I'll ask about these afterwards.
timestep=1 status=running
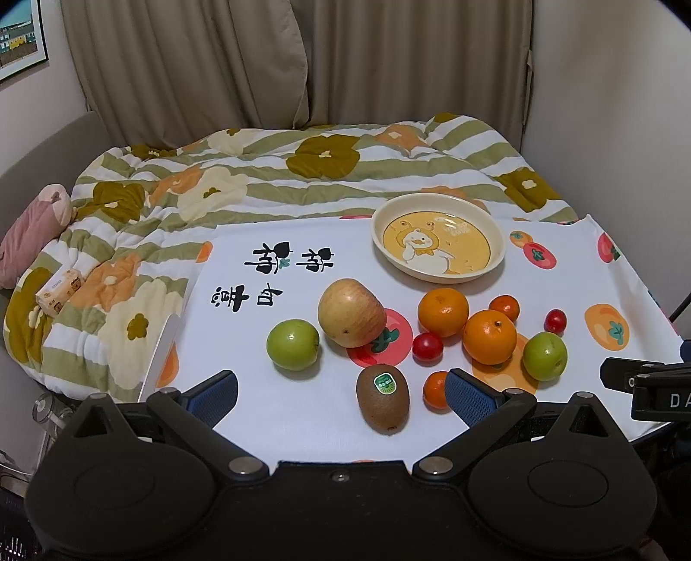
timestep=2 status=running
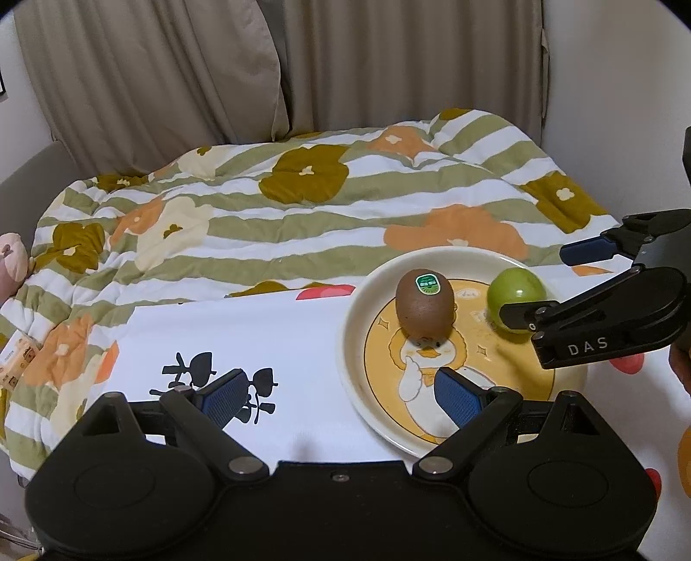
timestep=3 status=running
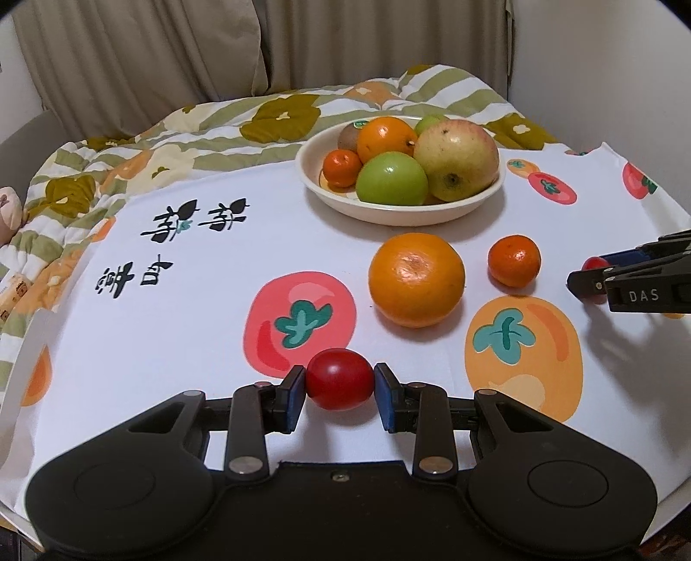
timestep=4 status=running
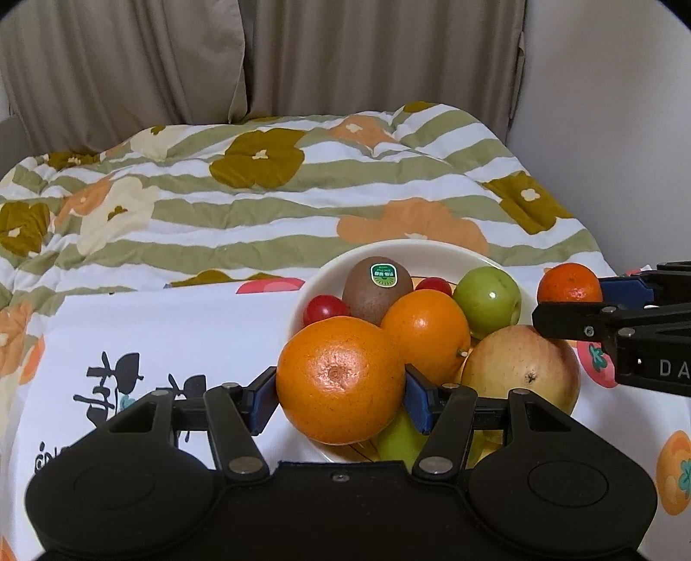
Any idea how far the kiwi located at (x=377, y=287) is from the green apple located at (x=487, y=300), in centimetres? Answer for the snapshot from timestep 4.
About 7.5 cm
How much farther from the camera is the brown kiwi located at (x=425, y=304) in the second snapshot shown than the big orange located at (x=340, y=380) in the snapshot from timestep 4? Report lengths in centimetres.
12.0 cm
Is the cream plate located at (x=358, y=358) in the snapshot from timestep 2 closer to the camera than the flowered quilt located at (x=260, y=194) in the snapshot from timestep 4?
Yes
